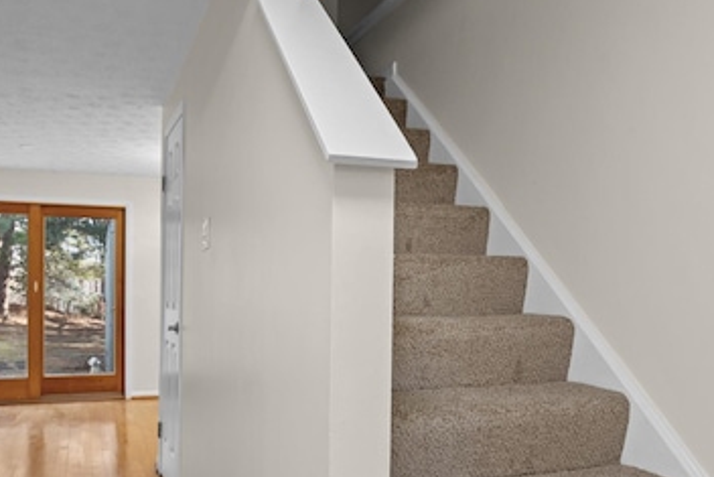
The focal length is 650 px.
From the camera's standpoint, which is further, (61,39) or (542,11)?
(61,39)

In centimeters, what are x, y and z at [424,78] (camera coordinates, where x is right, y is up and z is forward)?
(32, 76, 322)

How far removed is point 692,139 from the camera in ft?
5.72

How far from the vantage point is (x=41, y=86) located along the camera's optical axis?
3640mm

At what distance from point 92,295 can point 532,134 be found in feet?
17.4

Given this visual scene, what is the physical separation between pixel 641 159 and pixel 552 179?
39 cm

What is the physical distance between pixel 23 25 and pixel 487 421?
8.28ft

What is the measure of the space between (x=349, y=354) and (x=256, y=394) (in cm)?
60

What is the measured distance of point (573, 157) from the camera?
217 centimetres

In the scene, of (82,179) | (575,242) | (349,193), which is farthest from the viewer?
(82,179)

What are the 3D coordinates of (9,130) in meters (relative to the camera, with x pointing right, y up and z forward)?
(-2.47, 0.75, 4.58)

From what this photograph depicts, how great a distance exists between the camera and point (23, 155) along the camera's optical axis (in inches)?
213

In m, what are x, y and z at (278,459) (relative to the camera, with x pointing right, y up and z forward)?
(-0.18, -0.52, 1.48)

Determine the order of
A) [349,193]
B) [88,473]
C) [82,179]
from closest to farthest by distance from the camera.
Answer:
[349,193] < [88,473] < [82,179]

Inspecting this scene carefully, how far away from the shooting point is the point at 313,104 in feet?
4.23

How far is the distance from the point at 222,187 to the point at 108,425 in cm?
358

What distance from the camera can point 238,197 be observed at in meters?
1.99

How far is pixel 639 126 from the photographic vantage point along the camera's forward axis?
6.29 feet

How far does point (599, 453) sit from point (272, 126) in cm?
128

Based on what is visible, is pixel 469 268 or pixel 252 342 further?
pixel 469 268

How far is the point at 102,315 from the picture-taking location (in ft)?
21.3

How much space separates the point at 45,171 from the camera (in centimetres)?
617
